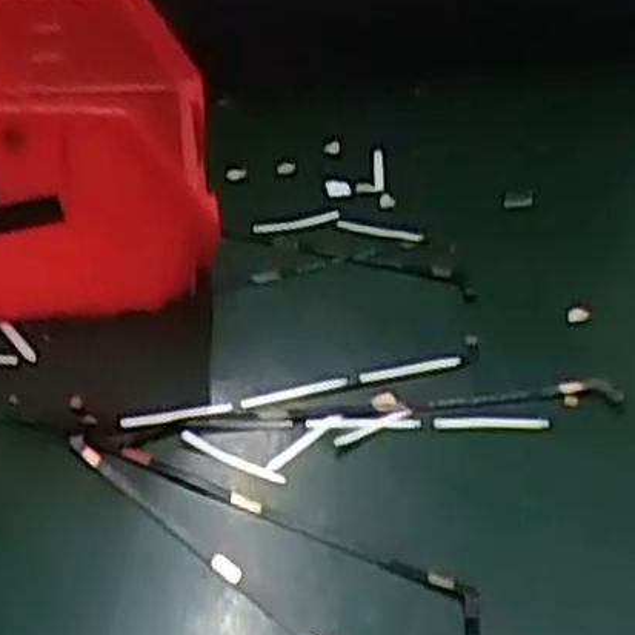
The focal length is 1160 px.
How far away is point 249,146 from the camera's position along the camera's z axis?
1.483 feet

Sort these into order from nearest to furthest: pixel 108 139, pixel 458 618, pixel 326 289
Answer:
pixel 458 618, pixel 108 139, pixel 326 289

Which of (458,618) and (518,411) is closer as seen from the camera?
(458,618)

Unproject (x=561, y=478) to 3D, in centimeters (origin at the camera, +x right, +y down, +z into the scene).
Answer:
(7.1, 4.7, 33.9)

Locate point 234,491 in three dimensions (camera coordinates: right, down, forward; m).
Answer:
(-0.022, 0.045, 0.300)

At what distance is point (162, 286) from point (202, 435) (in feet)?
0.190

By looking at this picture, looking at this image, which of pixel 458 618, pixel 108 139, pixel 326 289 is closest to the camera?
pixel 458 618

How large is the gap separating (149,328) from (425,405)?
0.089 m

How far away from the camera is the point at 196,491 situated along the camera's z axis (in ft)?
0.983

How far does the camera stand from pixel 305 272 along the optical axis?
391mm

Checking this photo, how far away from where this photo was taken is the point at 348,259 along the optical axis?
39.7cm

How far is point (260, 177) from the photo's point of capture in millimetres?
453

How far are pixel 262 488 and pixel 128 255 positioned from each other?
87 mm

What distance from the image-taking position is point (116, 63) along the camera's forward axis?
41.9cm

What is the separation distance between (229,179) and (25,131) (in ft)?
0.456

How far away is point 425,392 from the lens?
13.34 inches

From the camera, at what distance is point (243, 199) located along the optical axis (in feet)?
1.471

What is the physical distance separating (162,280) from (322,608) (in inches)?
4.92

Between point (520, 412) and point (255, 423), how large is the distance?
0.075 meters

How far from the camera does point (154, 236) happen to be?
0.341 m

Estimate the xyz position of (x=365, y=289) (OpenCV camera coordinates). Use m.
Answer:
(0.016, -0.009, 0.387)

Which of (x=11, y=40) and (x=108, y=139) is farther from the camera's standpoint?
(x=11, y=40)
